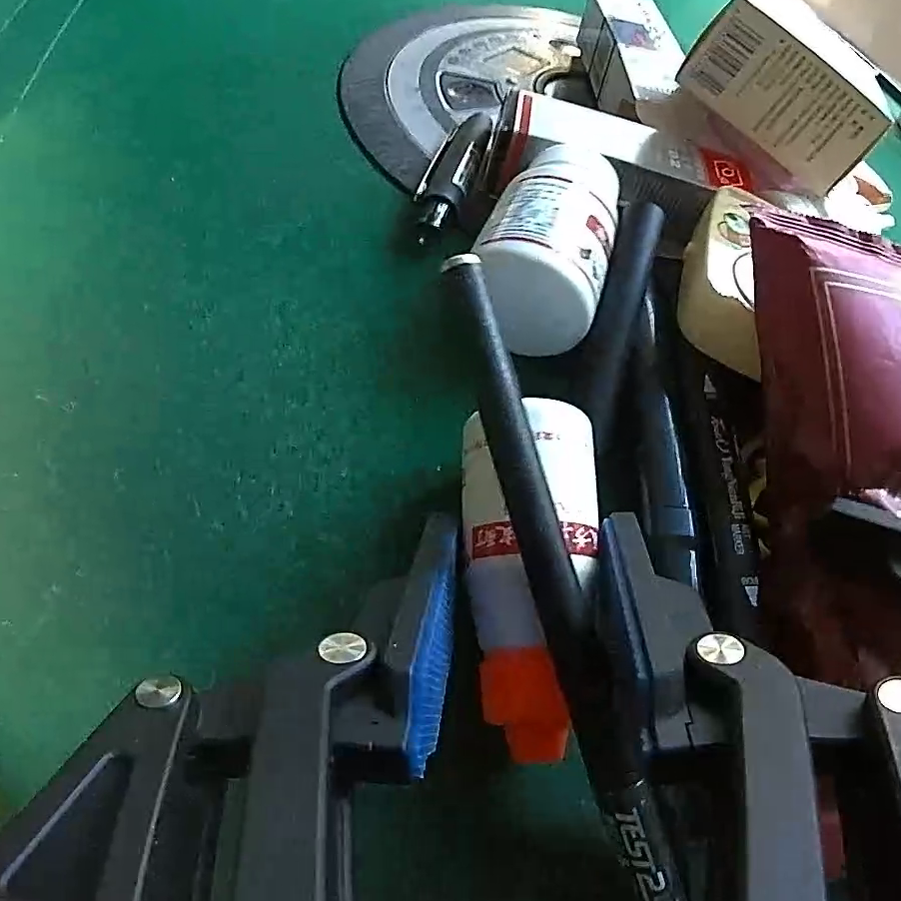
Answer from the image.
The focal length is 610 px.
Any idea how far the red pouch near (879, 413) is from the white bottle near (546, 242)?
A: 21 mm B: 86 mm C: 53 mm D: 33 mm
B
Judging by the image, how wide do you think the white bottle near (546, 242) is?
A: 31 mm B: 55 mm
A
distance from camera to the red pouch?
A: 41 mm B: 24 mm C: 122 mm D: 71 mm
C
